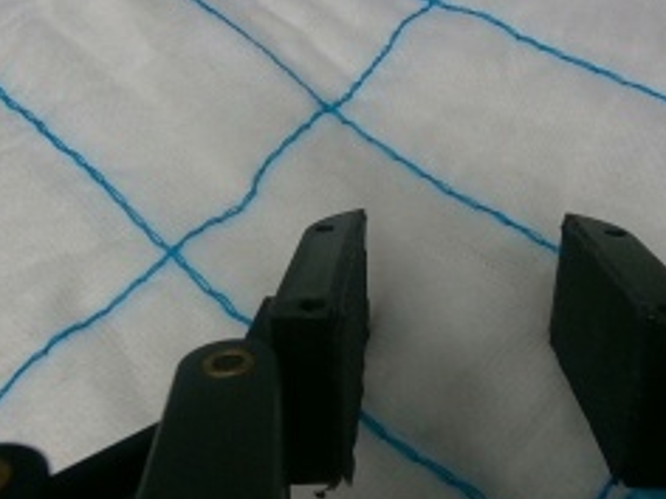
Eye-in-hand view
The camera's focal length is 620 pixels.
<question>how far is it the point at [297, 286] to the point at [625, 193]
Measure in inches. Format: JSON</question>
<answer>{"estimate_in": 3.1}</answer>
<question>how far is it the point at [368, 410] to the point at [393, 1]
Measure in inches. Format: JSON</question>
<answer>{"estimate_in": 4.0}</answer>
<question>how far is it the point at [540, 210] to the point at [639, 54]
Measure in inches. Format: JSON</question>
<answer>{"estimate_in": 2.1}</answer>
<question>what's the gap in depth from the point at [297, 286] to the point at [540, 210]
Measure in inches. Format: JSON</question>
<answer>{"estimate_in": 1.7}</answer>
